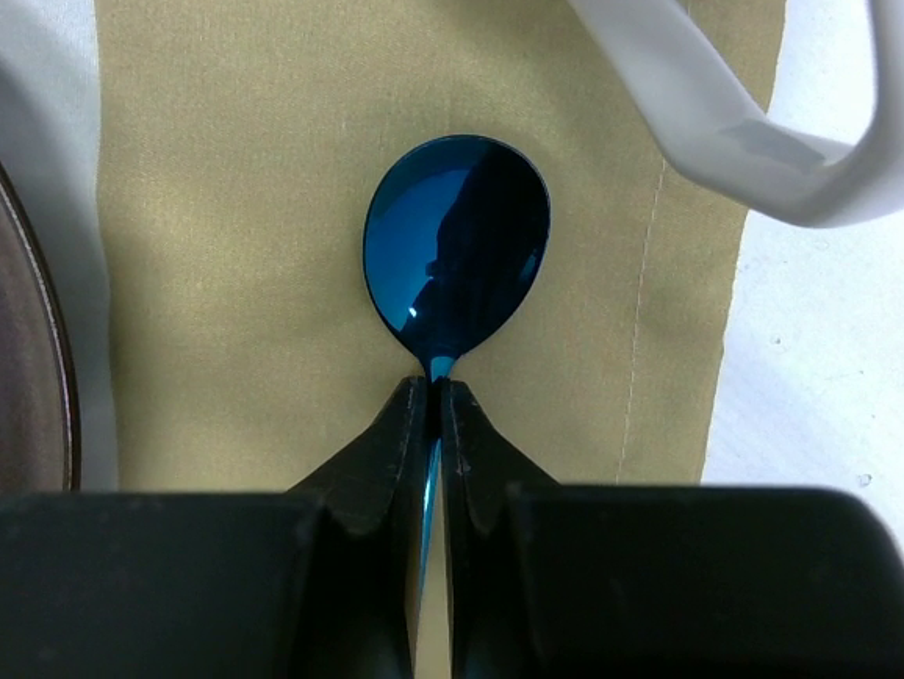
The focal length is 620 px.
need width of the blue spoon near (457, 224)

4.1 cm

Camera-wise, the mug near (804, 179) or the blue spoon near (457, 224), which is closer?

the mug

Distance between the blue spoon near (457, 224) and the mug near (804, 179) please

7.7 cm

